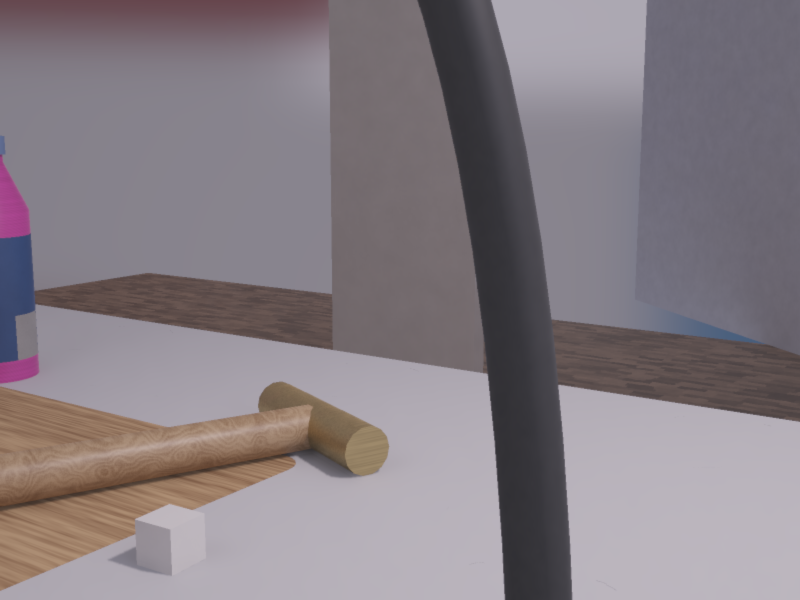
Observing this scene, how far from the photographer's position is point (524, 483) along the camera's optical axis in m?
0.19

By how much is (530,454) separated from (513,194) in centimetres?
4.9

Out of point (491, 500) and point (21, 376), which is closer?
point (491, 500)

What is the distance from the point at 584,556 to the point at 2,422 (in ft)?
1.25

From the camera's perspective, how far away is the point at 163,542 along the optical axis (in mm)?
414

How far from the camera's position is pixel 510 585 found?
0.652ft

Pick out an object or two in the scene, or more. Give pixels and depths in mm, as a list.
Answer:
- cube (170,539): 412 mm

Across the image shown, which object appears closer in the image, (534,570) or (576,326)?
(534,570)

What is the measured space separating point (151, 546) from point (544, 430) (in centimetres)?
27.2

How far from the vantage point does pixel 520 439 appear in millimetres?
192

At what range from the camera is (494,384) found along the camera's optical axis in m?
0.19

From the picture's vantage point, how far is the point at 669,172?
17.699 feet

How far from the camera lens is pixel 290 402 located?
0.59 metres

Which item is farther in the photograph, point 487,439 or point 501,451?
point 487,439

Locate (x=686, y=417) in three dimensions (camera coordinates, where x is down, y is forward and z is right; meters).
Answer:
(0.074, 0.638, 0.181)

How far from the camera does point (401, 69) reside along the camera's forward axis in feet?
9.80

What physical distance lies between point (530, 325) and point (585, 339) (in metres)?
4.64

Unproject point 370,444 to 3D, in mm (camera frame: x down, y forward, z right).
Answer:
(76, 531, -15)
